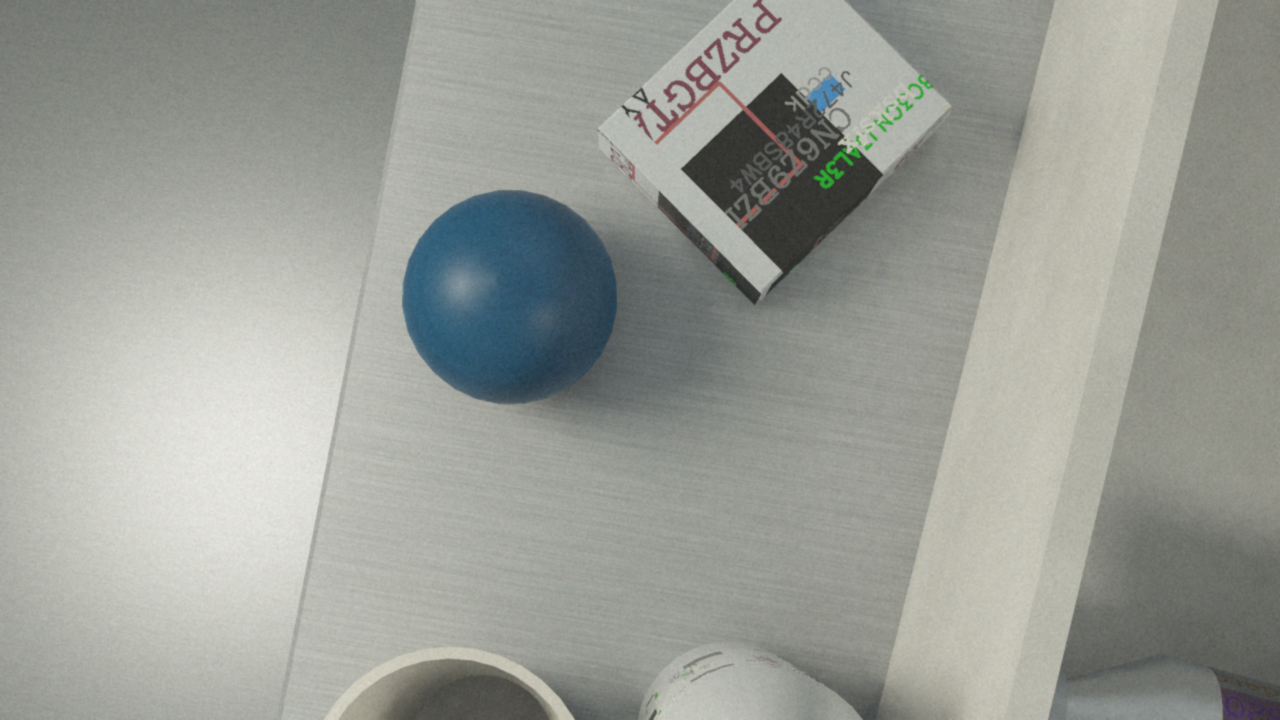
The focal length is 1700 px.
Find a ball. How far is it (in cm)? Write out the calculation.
Location: (509, 297)
Endpoints: (402, 297), (616, 297)
Apparent span = 616 - 402 = 214 px
Actual span ≈ 6.5 cm
Distance from the camera = focal length × actual span / apparent span = 1700 × 6.5 / 214 = 51.6 cm
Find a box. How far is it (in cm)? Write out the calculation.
Location: (772, 132)
Endpoints: (671, 221), (872, 26)
Apparent span = √((872 - 671)² + (221 - 26)²) = 280 px
Actual span ≈ 9.0 cm
Distance from the camera = focal length × actual span / apparent span = 1700 × 9.0 / 280 = 54.6 cm
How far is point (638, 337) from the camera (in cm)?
56.1
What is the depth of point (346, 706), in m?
0.440
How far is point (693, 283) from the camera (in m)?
0.564
